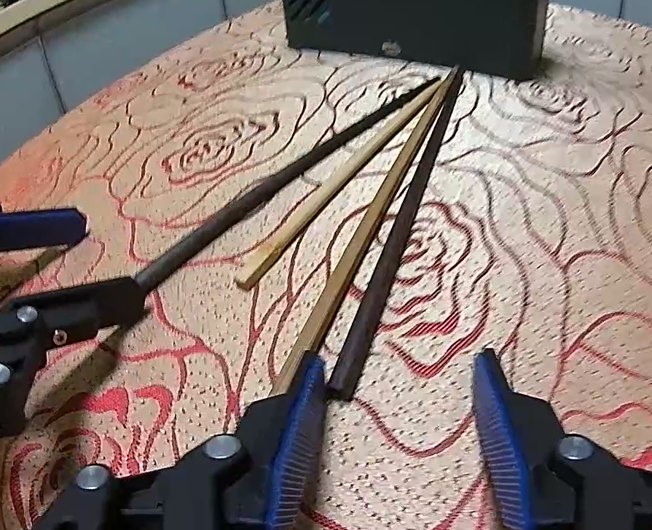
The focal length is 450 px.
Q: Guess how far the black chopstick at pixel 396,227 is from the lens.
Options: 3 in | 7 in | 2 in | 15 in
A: 7 in
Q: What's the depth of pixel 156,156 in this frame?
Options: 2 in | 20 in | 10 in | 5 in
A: 10 in
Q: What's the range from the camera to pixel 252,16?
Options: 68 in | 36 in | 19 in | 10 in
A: 19 in
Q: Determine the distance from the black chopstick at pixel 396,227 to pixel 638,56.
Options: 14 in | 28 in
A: 14 in
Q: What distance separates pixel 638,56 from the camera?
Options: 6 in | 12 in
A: 12 in
